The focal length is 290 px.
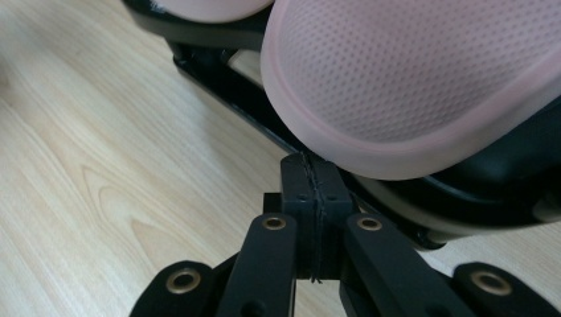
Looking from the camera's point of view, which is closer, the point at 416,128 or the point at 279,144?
the point at 416,128

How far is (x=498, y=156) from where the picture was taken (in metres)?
0.113

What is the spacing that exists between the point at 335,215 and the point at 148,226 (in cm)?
18.5

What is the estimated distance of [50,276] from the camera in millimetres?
213

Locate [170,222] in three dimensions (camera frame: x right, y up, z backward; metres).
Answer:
(-0.084, -0.049, -0.219)

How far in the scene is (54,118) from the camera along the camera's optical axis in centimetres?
26.6

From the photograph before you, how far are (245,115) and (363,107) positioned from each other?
138 mm

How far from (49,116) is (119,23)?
4.72 inches

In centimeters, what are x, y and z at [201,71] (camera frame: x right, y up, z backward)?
(-6.9, 7.6, -25.2)

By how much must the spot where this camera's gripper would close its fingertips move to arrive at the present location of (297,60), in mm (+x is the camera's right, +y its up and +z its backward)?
(-1, 49, -12)

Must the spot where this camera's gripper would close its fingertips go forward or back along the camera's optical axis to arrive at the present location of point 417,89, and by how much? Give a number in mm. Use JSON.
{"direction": "back", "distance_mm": 28}

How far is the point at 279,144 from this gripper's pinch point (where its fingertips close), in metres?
0.119

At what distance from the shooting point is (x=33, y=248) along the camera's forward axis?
222 millimetres

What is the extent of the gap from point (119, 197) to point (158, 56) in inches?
5.57

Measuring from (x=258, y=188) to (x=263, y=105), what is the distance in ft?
0.225

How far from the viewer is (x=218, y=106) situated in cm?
25.2

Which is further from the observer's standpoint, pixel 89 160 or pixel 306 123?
pixel 89 160

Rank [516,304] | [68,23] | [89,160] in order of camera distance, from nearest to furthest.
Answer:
1. [516,304]
2. [89,160]
3. [68,23]

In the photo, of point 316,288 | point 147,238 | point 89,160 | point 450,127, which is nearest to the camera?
point 450,127

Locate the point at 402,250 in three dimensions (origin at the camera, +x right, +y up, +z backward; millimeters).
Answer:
(26, -20, -62)

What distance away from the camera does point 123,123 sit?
0.839 ft

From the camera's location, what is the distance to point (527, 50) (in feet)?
0.288

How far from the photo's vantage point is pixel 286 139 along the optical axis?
0.225m

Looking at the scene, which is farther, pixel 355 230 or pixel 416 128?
pixel 416 128

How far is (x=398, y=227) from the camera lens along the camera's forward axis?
193mm

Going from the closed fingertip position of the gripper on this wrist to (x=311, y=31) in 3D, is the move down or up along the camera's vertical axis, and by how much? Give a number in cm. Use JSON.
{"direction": "up", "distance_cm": 6.0}

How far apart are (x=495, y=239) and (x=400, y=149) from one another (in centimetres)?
14.2
